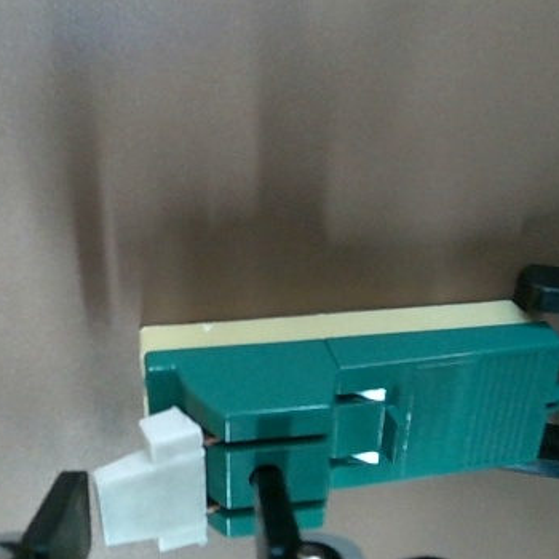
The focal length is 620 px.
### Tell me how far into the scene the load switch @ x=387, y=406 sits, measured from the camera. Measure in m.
0.168 metres.

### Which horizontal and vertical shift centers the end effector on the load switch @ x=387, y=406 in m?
Right 0.062 metres / up 0.028 metres.

